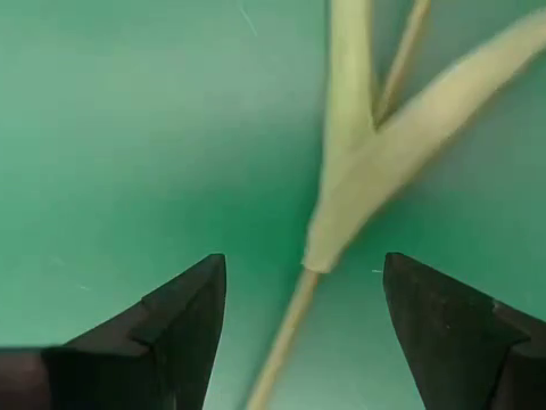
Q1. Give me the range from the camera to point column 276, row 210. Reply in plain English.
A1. Looking through the camera, point column 276, row 210 is about 123 millimetres away.

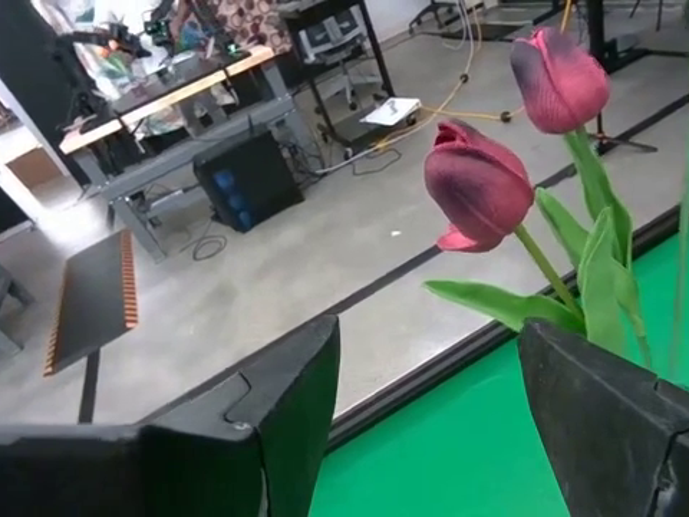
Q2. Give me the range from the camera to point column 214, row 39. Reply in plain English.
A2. Looking through the camera, point column 214, row 39 is about 2733 millimetres away.

